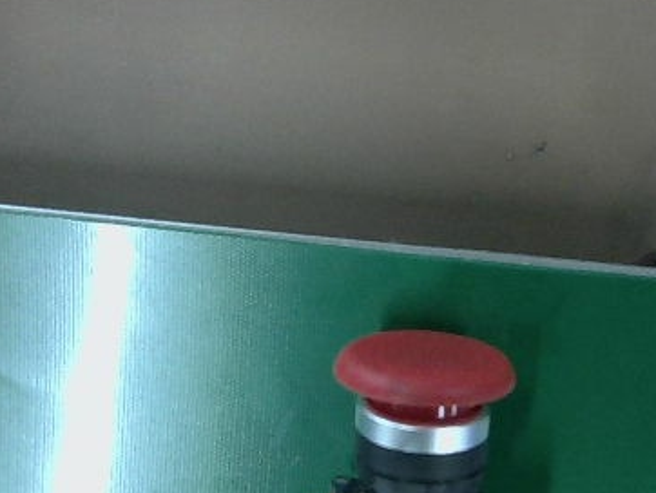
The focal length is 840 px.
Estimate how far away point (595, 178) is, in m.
0.266
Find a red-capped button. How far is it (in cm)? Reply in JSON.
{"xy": [406, 368], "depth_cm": 18.3}
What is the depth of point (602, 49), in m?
0.262
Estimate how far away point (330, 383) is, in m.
0.205
